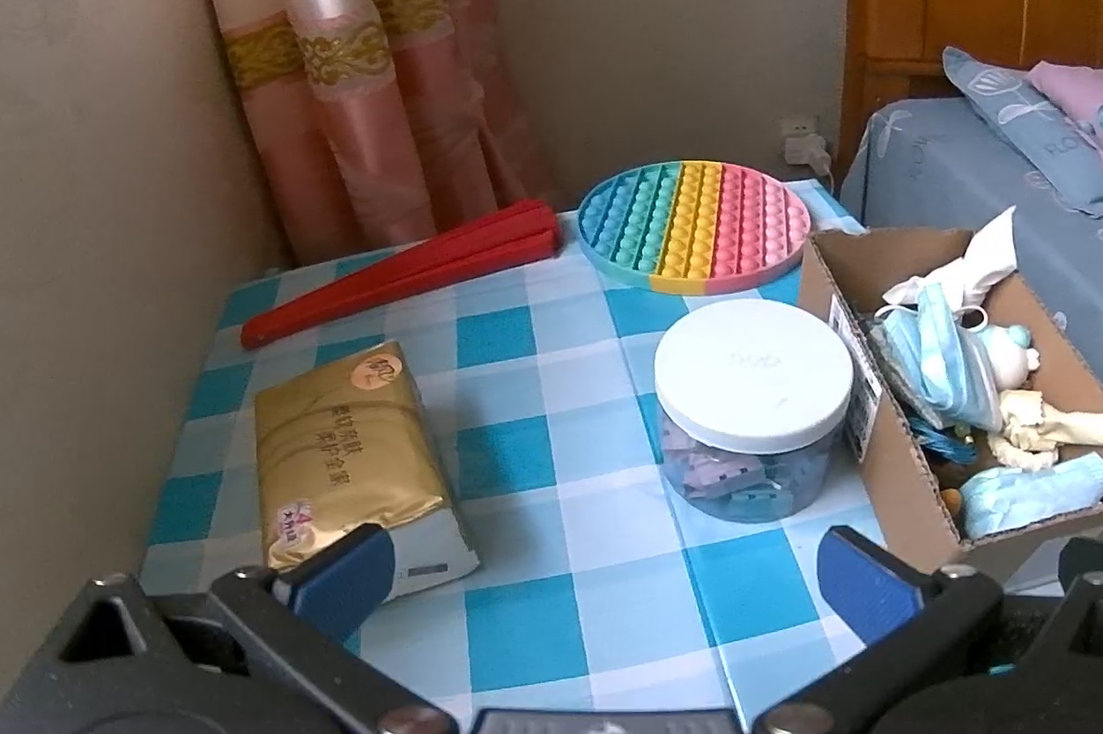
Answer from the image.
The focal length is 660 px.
To get the rainbow pop toy to the white lid, which way does it have to go in the frame: down or up?
Options: up | down
down

To get the white lid over to the rainbow pop toy, would it have to move closer to the camera or farther from the camera?
Options: closer | farther
farther

Based on the image, is the white lid more than 52 mm across?
Options: No | Yes
Yes

Horizontal centring check: should the white lid move left or right, with the camera held still?
Options: right | left
left

